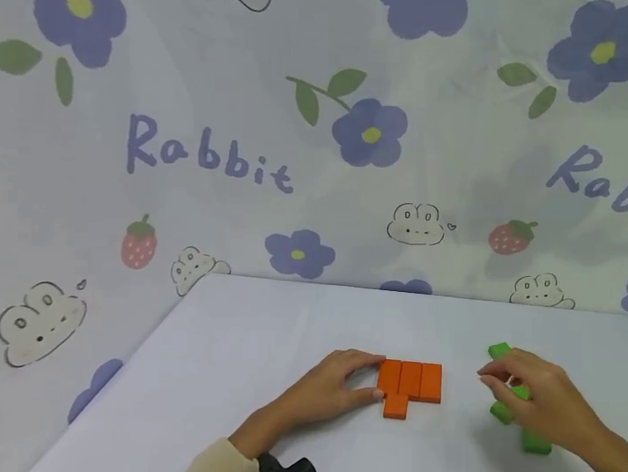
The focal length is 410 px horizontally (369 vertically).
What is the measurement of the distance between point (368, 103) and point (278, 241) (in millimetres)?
304

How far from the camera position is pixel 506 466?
0.421 m

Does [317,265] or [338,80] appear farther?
[317,265]

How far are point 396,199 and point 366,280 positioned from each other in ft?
0.632

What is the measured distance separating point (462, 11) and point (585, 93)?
0.612ft

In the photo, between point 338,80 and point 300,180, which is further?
point 300,180

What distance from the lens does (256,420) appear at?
47.7 cm

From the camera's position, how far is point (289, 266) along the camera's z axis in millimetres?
763

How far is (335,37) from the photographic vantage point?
51.9 centimetres

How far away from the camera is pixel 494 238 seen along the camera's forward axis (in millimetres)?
615

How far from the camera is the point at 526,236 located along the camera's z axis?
0.597 m

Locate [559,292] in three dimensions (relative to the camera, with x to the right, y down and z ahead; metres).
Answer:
(0.422, 0.110, 0.634)

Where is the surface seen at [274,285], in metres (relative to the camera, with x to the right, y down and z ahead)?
(-0.069, 0.101, 0.779)

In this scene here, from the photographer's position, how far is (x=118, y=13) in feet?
1.734

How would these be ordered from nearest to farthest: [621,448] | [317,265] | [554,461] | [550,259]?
[621,448]
[554,461]
[550,259]
[317,265]

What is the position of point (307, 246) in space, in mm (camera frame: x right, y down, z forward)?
(-9, 20, 725)

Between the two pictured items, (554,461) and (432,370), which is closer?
(554,461)

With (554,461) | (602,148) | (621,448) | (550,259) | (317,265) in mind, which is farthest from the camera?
(317,265)

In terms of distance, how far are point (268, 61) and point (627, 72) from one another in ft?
1.459

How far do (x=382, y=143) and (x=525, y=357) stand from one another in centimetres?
36.6

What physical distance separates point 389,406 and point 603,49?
550mm

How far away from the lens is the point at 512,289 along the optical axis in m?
0.658

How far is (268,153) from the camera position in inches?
25.08
